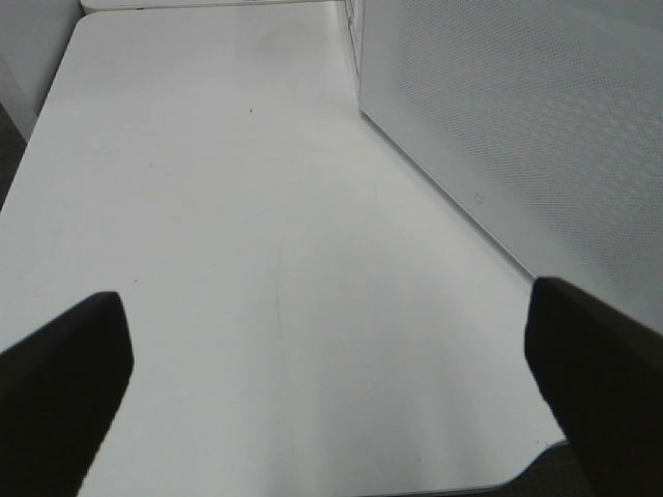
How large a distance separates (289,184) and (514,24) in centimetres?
24.2

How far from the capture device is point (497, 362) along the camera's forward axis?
1.221 feet

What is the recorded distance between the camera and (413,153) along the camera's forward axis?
48.6 cm

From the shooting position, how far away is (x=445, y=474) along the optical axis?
0.326 meters

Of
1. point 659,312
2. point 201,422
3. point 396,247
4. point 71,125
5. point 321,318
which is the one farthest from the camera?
point 71,125

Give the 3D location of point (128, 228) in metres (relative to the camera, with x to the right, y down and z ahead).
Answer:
(-0.178, 0.002, 0.457)

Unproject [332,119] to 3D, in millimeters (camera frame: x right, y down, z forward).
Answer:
(3, -113, 546)

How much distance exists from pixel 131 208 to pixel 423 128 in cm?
27.5

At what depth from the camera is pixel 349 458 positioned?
1.093ft

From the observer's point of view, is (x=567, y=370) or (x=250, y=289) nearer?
(x=567, y=370)

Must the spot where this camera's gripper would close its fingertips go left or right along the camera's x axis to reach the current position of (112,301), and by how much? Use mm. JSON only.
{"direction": "left", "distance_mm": 48}

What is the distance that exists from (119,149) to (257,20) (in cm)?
27.1

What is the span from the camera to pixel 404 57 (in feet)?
1.422

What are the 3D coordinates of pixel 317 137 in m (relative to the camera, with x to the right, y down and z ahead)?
(-0.012, -0.092, 0.529)

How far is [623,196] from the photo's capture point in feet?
0.991

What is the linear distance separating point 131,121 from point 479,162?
36.6 cm

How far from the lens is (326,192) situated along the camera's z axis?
1.575 feet

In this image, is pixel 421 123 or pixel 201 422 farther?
pixel 421 123

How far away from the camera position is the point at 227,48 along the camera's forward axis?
63.5 centimetres

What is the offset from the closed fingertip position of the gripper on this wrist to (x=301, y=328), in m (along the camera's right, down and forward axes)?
(-0.021, 0.047, 0.271)

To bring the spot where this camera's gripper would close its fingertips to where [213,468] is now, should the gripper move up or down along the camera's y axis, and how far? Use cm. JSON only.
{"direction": "down", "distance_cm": 12.4}

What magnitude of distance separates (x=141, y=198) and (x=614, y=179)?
0.387 meters

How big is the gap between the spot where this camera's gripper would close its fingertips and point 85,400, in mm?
52

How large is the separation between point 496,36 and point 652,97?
109mm

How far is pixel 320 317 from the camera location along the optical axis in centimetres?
39.8

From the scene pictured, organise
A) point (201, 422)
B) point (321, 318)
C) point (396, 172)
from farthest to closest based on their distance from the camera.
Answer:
point (396, 172) → point (321, 318) → point (201, 422)

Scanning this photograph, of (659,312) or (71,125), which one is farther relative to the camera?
(71,125)
